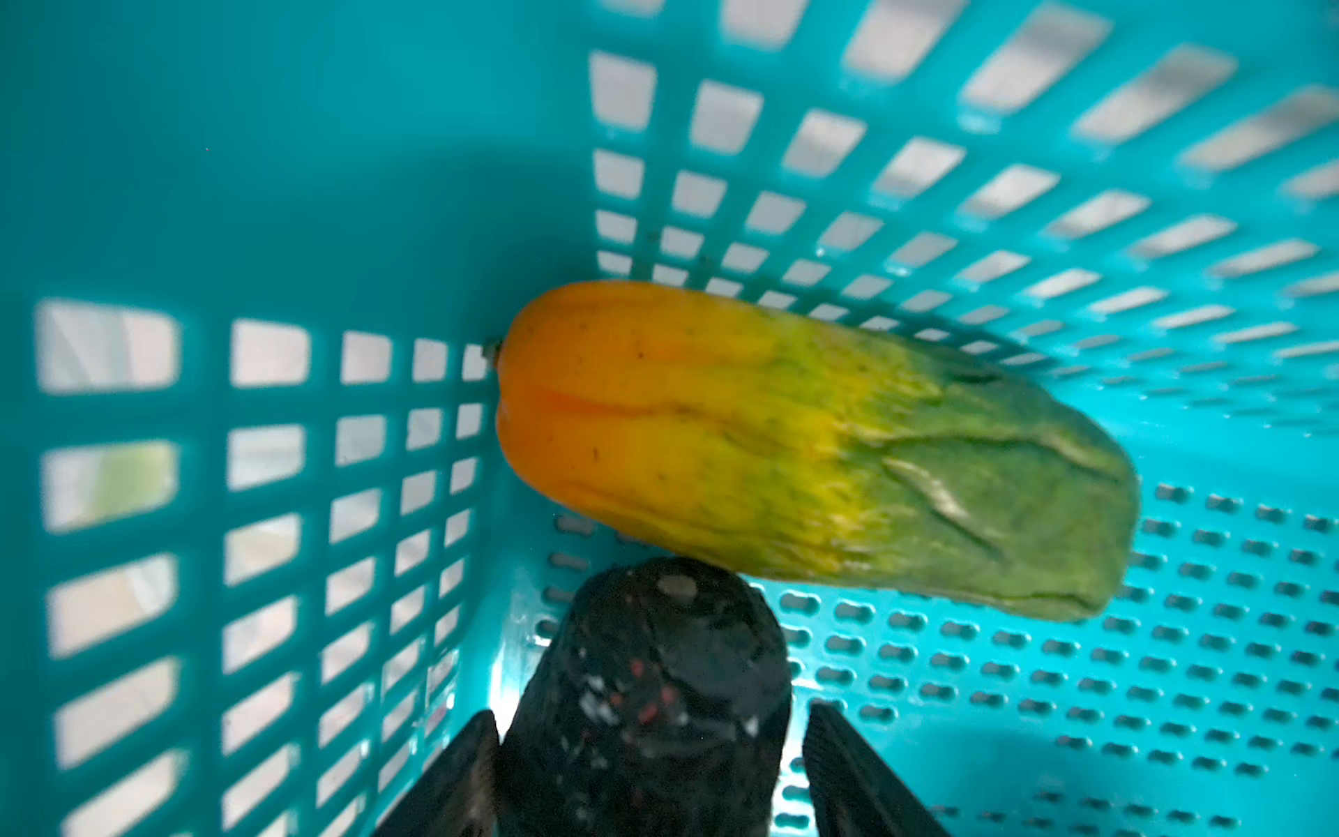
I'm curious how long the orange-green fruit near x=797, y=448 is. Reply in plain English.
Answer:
Best guess, 4.4 inches.
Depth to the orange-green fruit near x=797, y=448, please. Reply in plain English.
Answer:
2.6 inches or so.
